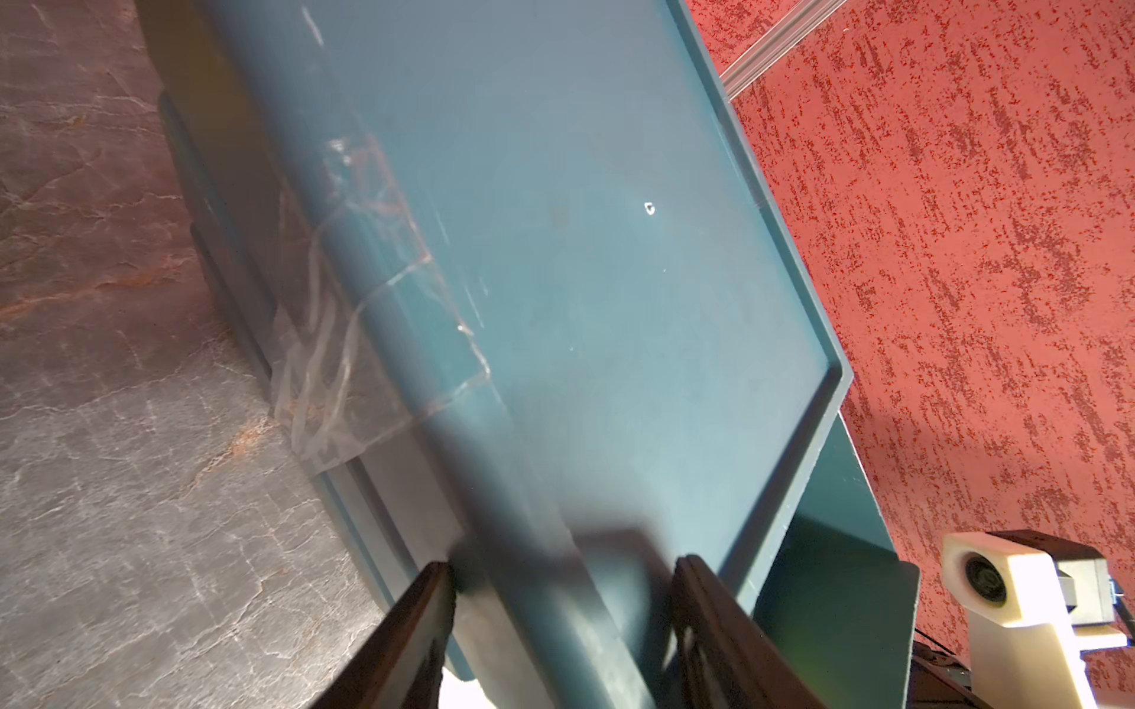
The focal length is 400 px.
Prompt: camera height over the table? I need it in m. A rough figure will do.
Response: 0.29m.

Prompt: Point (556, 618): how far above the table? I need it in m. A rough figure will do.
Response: 0.23m.

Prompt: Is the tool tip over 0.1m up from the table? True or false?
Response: True.

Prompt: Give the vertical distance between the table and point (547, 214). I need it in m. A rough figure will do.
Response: 0.22m.

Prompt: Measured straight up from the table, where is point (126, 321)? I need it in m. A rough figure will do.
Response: 0.00m.

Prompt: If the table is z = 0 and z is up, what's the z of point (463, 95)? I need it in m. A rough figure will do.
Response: 0.22m.

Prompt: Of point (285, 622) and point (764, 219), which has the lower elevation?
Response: Point (285, 622).

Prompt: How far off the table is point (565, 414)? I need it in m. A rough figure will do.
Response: 0.22m.

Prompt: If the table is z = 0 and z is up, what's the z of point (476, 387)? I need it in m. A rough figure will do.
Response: 0.23m.

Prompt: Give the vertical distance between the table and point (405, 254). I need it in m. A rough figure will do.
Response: 0.23m.

